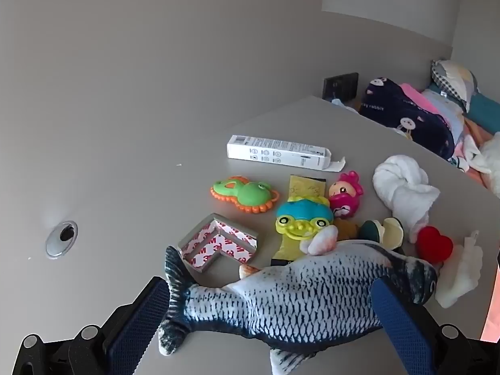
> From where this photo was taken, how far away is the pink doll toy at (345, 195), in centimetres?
26
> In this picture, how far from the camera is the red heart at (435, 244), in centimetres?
24
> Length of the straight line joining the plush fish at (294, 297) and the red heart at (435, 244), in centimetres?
18
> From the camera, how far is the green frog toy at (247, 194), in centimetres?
27
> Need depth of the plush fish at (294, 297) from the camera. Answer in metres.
0.17
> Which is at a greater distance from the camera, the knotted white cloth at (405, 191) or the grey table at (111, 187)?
grey table
